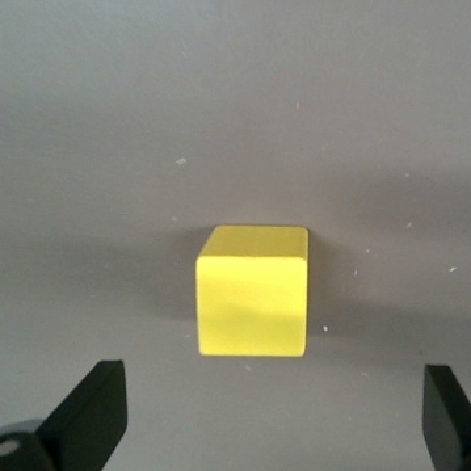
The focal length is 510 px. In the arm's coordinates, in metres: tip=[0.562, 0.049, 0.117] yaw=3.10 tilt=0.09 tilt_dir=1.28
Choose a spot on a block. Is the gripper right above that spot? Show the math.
Block: pixel (255, 291)
Spot straight below the gripper: (291, 290)
Gap right in the image ~ -0.017 m
Gap up in the image ~ 0.000 m
Image right, in the arm's axes = (cos(yaw), sin(yaw)) = (cos(3.10), sin(3.10)) = (-0.999, 0.042)
Image up, in the arm's axes = (-sin(yaw), cos(yaw)) = (-0.042, -0.999)
Move = gap right * image right + gap up * image up = -0.017 * (-0.999, 0.042) + 0.000 * (-0.042, -0.999) = (0.017, -0.001) m
Goal = tip + move = (0.562, 0.049) + (0.017, -0.001) = (0.579, 0.048) m
Length of the move = sqrt(0.017**2 + (-0.001)**2) = 0.017 m
Lined up (within 0.02 m)? 0.017 < 0.02, so yes
